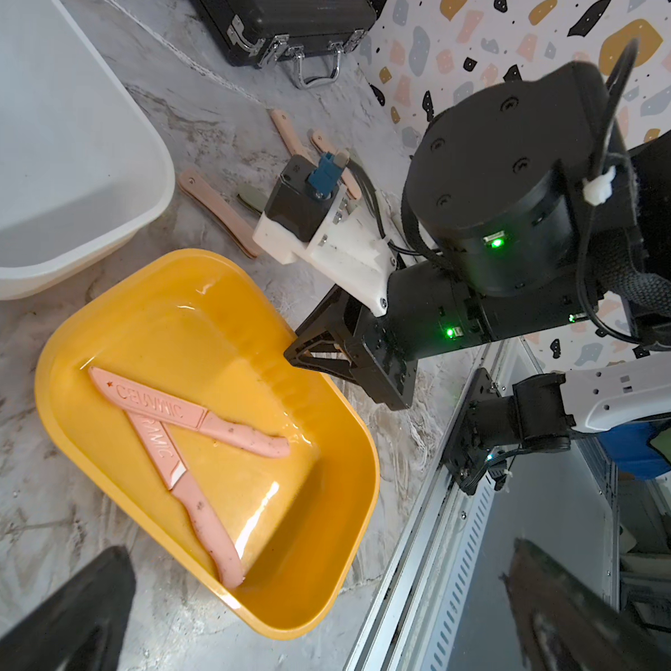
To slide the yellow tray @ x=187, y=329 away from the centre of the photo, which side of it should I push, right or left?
right
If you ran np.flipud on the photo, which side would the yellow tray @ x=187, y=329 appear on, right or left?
left
